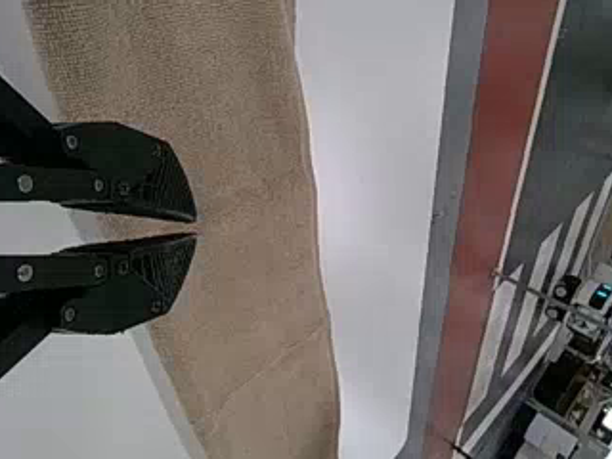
The spot at pixel <389, 190> is how far from the camera?
About 468mm from the camera.

Does the spot at pixel <438, 337> lie beyond 7000mm of the camera?
No.

How far does the camera sit from the spot at pixel <559, 67>?
Depth: 2701mm.

In the actual world, the spot at pixel <559, 67> is how far from the spot at pixel <389, 190>?
Roughly 2970mm.

what is distance of the spot at pixel <438, 88> to the camera
The camera is 450mm from the spot at pixel <438, 88>.

Distance between the spot at pixel <438, 88> and the spot at pixel <327, 157> please
Close to 169mm.

